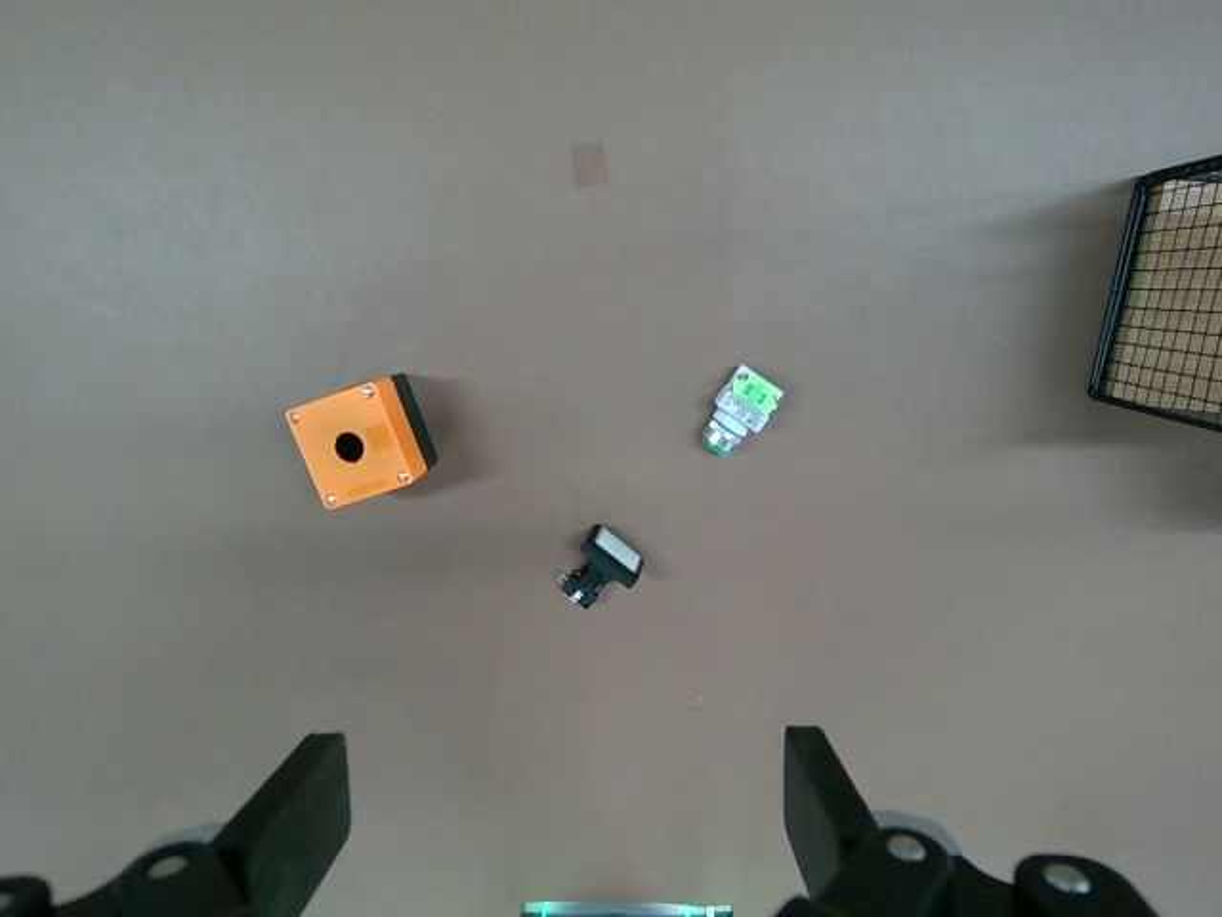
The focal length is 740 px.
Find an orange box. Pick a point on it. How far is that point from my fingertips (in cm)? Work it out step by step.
Where the fingertips would meet: at (570, 746), depth ≈ 16.4 cm
Orange box: at (363, 438), depth ≈ 51.9 cm
Ahead = object depth - fingertip depth = 51.9 - 16.4 = 35.5 cm
Right of the fingertips ≈ -16.8 cm
Down from the fingertips ≈ -8.2 cm
Total distance = sqrt(ahead^2 + right^2 + down^2) = sqrt(35.5^2 + (-16.8)^2 + (-8.2)^2) = 40.1 cm
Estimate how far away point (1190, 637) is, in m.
0.586
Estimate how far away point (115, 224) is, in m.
0.555
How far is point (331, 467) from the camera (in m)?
0.527
